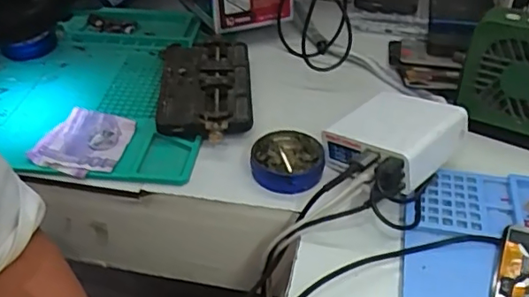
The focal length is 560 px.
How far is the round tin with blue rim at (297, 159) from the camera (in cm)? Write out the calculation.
Edge pixels: (250, 162), (325, 162)
Physical span ≈ 6.4 cm
Span in the image = 325 - 250 = 75 px
Depth = focal length · physical span / span in the image = 560 · 6.4 / 75 = 47.8 cm
